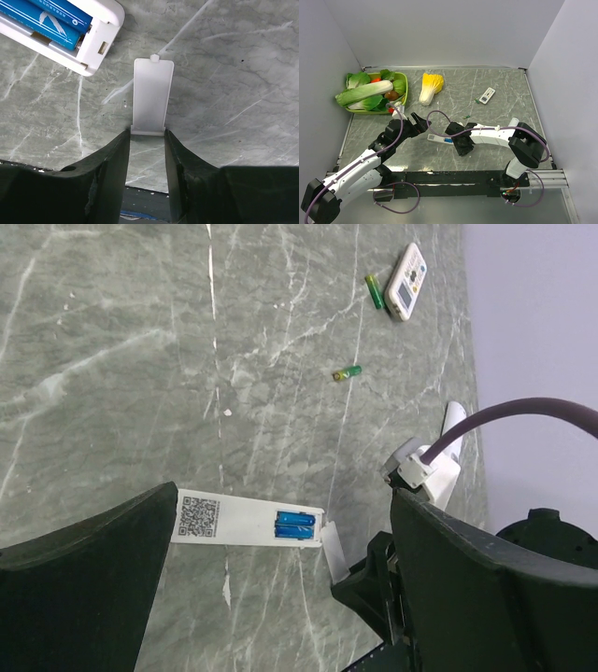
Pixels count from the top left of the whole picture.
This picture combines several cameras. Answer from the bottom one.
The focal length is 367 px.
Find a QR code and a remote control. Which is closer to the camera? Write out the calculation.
QR code: pixel (199, 514), depth: about 24.7 cm
Remote control: pixel (245, 521), depth: about 27.3 cm
Comparison: 24.7 < 27.3
Closer to the camera: QR code
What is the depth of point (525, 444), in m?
0.69
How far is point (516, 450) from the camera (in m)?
0.70
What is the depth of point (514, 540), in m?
0.19
